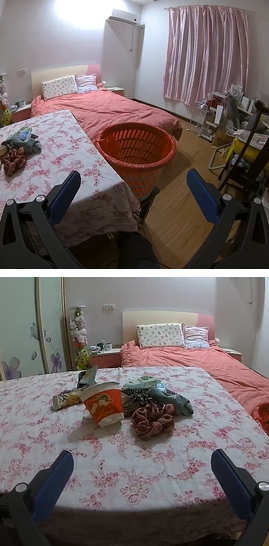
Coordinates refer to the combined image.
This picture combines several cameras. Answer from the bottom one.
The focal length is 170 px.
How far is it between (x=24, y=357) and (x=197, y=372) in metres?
1.44

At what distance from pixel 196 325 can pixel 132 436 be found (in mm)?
2533

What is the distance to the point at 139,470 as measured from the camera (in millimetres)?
255

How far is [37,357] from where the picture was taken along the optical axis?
1.47 m

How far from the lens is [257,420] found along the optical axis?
1.149 feet

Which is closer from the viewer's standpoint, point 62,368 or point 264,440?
point 264,440

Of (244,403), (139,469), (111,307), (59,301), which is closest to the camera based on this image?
(139,469)

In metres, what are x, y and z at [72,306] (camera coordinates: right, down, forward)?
(-0.961, -1.564, 2.014)

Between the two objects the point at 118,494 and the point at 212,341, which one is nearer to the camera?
the point at 118,494

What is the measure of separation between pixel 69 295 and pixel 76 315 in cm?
43.1

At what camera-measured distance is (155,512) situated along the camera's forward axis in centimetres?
19.5

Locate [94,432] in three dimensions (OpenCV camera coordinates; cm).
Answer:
(-8.4, 4.3, 33.6)

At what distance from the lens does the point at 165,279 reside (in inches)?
74.91

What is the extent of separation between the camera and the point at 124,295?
2.01m

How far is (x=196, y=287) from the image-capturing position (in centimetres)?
196.1

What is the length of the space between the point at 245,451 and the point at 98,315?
2.52m

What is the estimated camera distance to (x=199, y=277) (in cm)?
186.1
